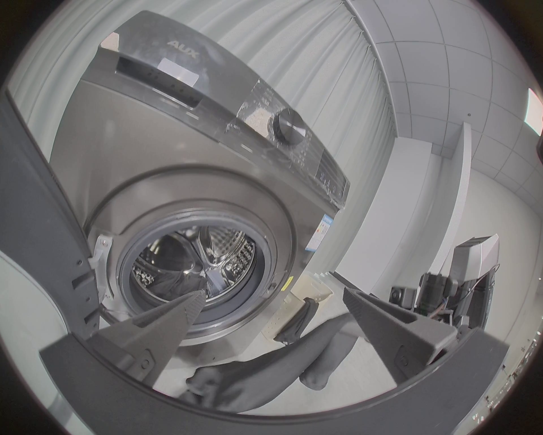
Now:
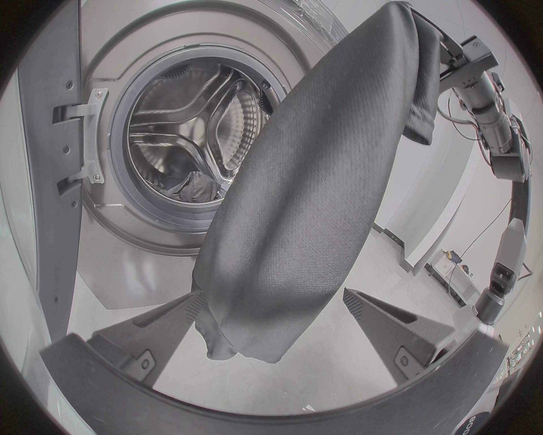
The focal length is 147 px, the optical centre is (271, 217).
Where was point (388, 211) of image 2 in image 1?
[373, 277]
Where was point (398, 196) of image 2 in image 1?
[381, 262]
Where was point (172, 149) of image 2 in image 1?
[167, 239]
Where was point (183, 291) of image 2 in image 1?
[166, 365]
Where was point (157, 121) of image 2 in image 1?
hidden
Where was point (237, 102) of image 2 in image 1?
hidden
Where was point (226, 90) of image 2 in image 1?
hidden
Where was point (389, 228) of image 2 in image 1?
[374, 294]
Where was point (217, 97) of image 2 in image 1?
hidden
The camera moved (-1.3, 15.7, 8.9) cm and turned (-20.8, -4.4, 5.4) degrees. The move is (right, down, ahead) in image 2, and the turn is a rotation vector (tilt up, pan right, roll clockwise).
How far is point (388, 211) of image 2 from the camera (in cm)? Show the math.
Match in image 1: (373, 277)
Lens distortion: too large to triangulate
Depth by eye ≈ 190.2 cm
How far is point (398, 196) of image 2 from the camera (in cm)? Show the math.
Match in image 1: (381, 262)
Lens distortion: too large to triangulate
Depth by eye ≈ 178.1 cm
